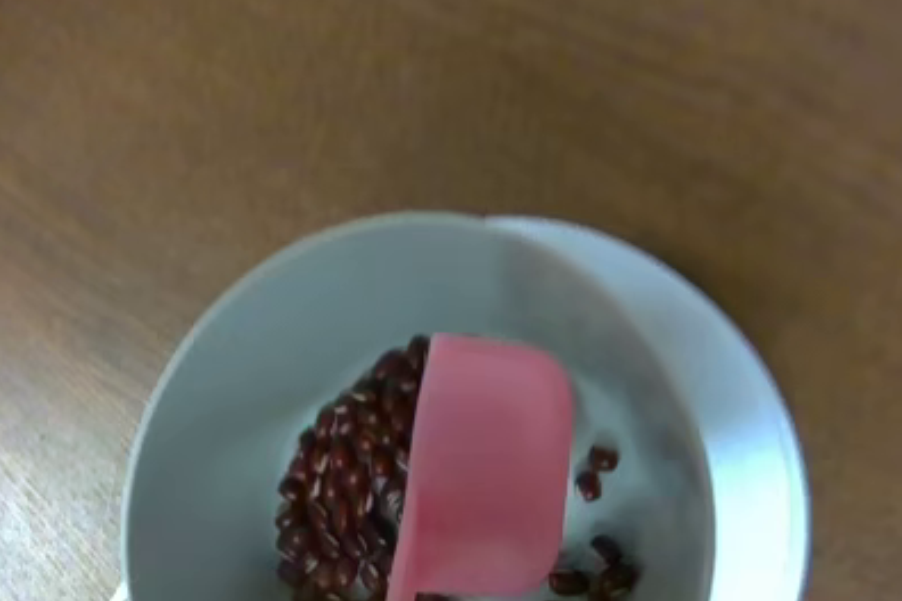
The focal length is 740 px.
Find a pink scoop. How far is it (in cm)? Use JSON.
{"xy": [481, 533], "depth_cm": 11.1}
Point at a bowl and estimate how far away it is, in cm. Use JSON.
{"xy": [540, 283], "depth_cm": 14.8}
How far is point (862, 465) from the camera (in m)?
0.187
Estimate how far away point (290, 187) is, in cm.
27.1
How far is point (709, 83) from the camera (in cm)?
22.1
